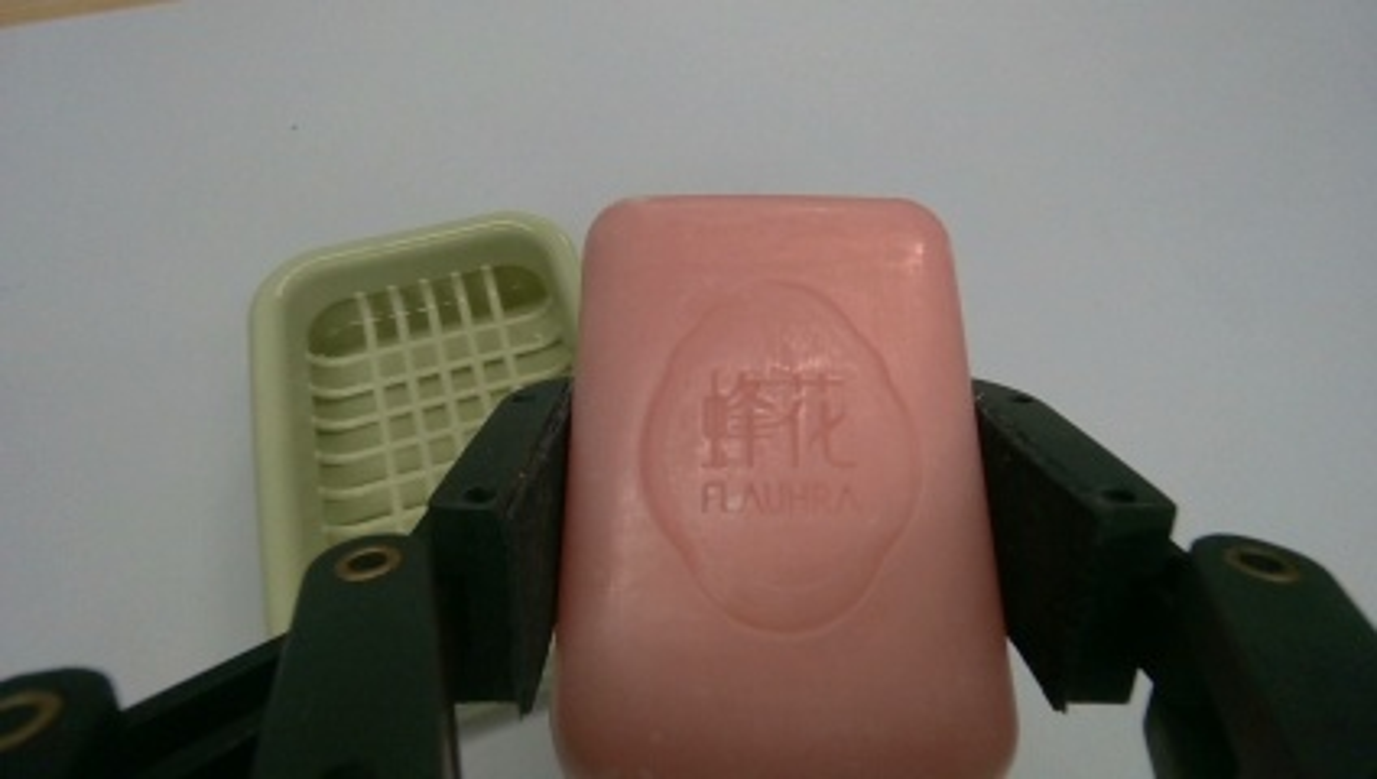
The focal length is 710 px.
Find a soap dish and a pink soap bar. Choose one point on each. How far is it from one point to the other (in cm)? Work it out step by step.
Soap dish: at (407, 322), depth: about 19.9 cm
Pink soap bar: at (781, 634), depth: about 7.4 cm
Offset in the image plane: about 10.0 cm
Depth offset = 19.9 - 7.4 = 12.5 cm
Total distance = sqrt(offset in the image plane^2 + depth offset^2) = sqrt(10.0^2 + 12.5^2) = 16.0 cm
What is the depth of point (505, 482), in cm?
7.1
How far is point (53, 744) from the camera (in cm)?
5.0
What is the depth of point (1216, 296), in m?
0.243
